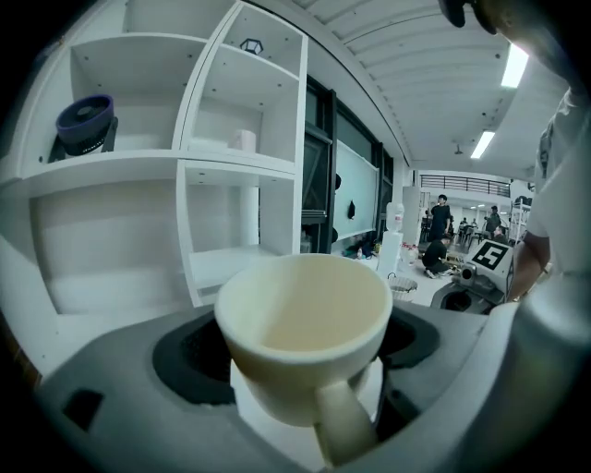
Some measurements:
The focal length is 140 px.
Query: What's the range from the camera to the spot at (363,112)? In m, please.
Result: From the lens, the spot at (363,112) is about 1.525 metres away.
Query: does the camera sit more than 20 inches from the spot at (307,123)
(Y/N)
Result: Y
